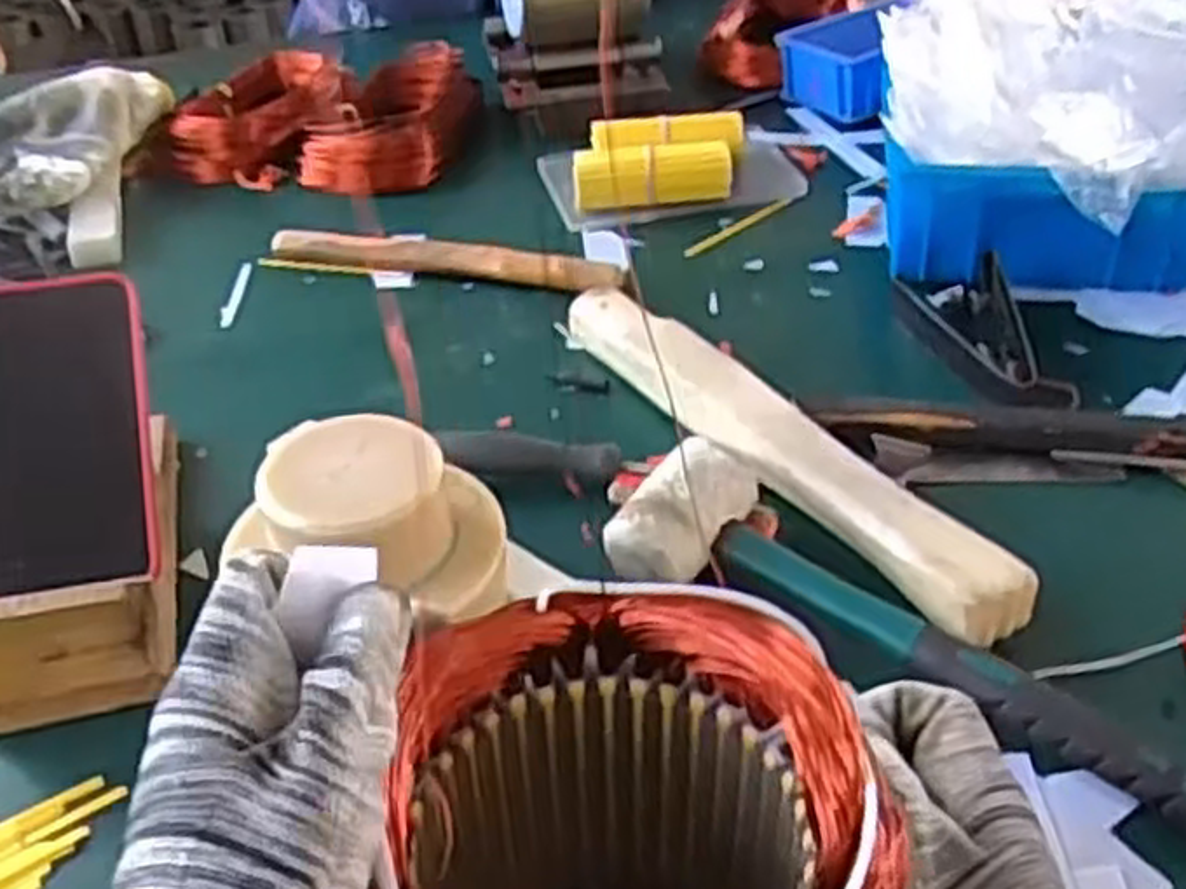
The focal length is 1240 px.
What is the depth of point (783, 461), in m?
0.64
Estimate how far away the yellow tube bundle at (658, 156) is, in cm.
90.8
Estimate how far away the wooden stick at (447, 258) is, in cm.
83.3
